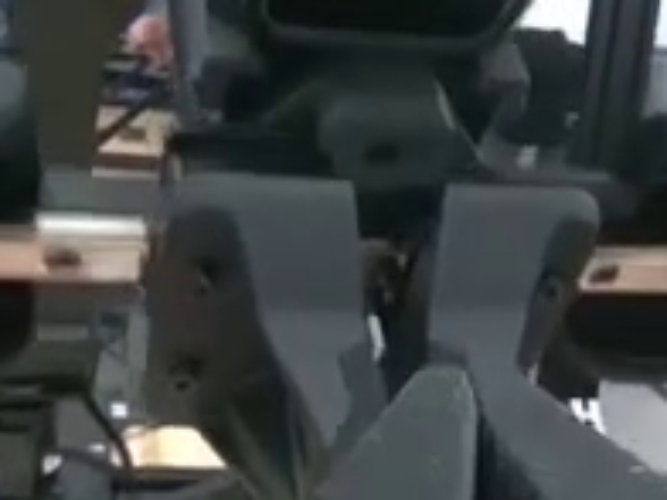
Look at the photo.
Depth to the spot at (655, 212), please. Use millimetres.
210 millimetres.
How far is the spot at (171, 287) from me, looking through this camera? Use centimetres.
17.7 centimetres.
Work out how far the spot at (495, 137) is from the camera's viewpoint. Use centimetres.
19.8 centimetres.
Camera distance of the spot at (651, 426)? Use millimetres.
3243 millimetres.
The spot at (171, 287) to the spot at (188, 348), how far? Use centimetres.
1.4 centimetres.
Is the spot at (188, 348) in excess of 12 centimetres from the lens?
Yes.
